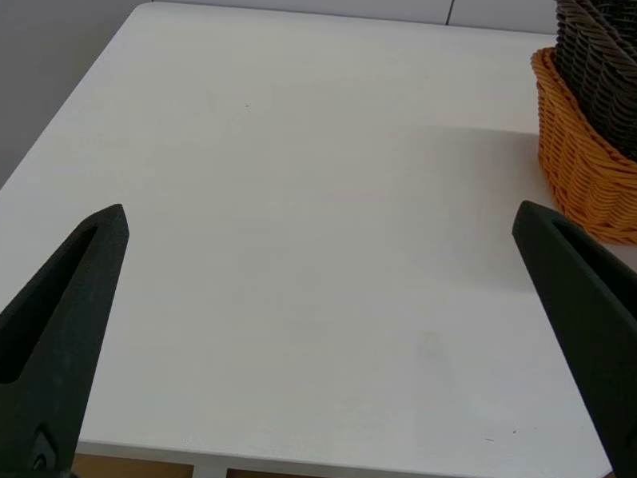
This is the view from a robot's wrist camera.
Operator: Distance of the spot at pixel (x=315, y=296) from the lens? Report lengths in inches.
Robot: 13.9 in
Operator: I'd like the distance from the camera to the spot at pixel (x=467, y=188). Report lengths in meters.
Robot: 0.459 m
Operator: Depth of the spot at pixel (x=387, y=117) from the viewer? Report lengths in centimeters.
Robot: 52.6 cm
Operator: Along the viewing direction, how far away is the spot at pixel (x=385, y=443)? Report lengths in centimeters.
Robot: 28.5 cm
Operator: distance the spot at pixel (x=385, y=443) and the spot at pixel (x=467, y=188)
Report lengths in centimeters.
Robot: 25.2 cm
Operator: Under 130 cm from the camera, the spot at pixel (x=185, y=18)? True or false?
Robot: True
